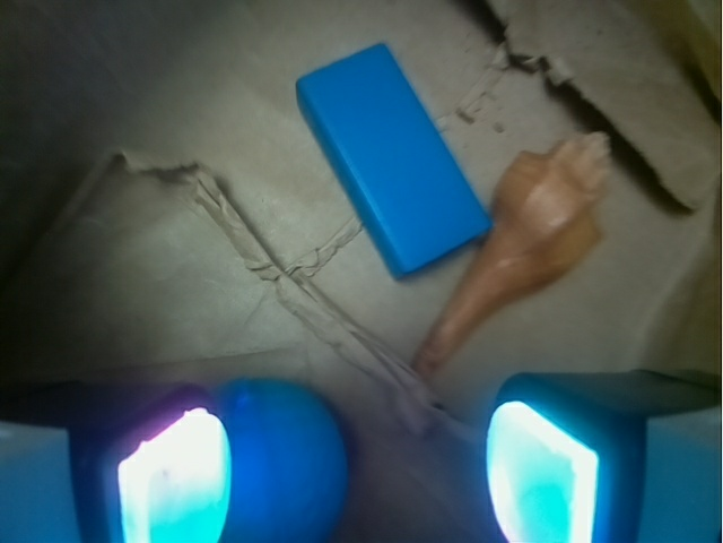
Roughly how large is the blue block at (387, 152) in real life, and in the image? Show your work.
Physical size ≈ 6.1 cm
Edge pixels: (337, 62), (444, 254)
Size in pixels = √((444 − 337)² + (254 − 62)²) = 220 px
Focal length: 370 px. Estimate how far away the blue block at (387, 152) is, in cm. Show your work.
Depth = focal length × physical size ÷ size in pixels = 370 × 6.1 ÷ 220 = 10.3 cm
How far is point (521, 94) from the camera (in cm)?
12.0
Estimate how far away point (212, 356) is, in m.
0.10
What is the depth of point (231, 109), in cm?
11.3
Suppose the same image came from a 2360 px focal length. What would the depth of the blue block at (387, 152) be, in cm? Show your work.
Depth = focal length × physical size ÷ size in pixels = 2360 × 6.1 ÷ 220 = 65.4 cm
